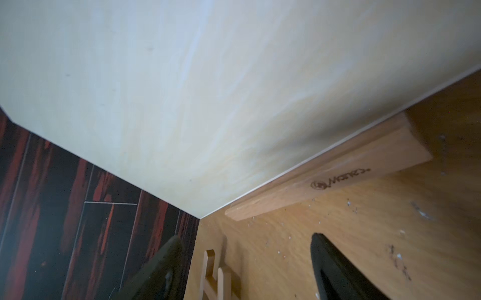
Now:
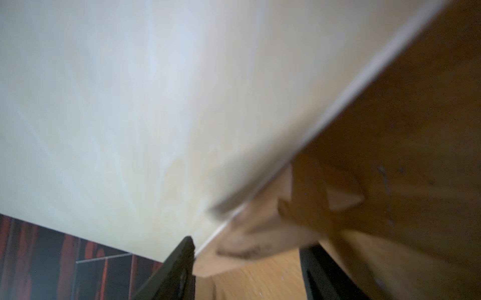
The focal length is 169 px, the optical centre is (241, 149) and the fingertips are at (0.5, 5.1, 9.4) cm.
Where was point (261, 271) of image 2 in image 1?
[293, 220]
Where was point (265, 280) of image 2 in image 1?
[297, 226]
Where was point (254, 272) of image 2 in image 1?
[283, 221]
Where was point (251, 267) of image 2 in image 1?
[280, 217]
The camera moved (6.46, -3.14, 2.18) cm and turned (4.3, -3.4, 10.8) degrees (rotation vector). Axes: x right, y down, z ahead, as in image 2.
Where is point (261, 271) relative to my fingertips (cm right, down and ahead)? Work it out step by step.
Match in image 1: (293, 220)
Lens distortion: small
Without the rotation = (293, 220) rotated by (-4.3, 3.4, -10.8) degrees = (321, 224)
Parallax in x = 321 - 261 = 60 px
Pixels from centre = 321 - 241 = 80 px
Depth = (focal length * move right - pixels from centre * move ahead) / parallax = (169 * 6.46 - 80 * 2.18) / 60 = (1091.74 - 174.4) / 60 = 917.34 / 60 = 15.3 cm
Right of the camera: about 1.9 cm
Down from the camera: about 10.4 cm
Offset = (right, down, depth) - fingertips = (1.9, 10.4, 15.3) - (0.5, 5.1, 9.4) = (1.4, 5.3, 5.9) cm
Between the fingers? no
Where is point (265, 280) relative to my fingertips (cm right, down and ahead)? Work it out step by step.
Match in image 1: (297, 226)
Lens distortion: small
Without the rotation = (297, 226) rotated by (-4.3, 3.4, -10.8) degrees = (326, 230)
Parallax in x = 326 - 265 = 61 px
Pixels from centre = 326 - 241 = 85 px
Depth = (focal length * move right - pixels from centre * move ahead) / parallax = (169 * 6.46 - 85 * 2.18) / 61 = (1091.74 - 185.3) / 61 = 906.44 / 61 = 14.9 cm
Right of the camera: about 2.1 cm
Down from the camera: about 10.9 cm
Offset = (right, down, depth) - fingertips = (2.1, 10.9, 14.9) - (0.5, 5.1, 9.4) = (1.6, 5.8, 5.5) cm
Between the fingers? no
